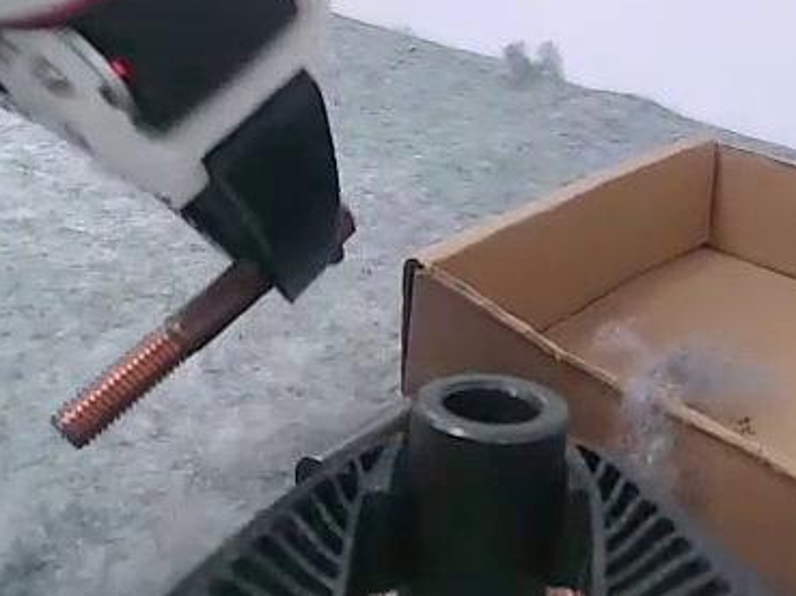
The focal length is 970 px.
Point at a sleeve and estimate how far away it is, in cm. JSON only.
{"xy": [477, 545], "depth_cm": 10.7}
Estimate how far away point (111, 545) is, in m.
0.204
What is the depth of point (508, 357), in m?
0.209
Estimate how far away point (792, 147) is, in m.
0.460
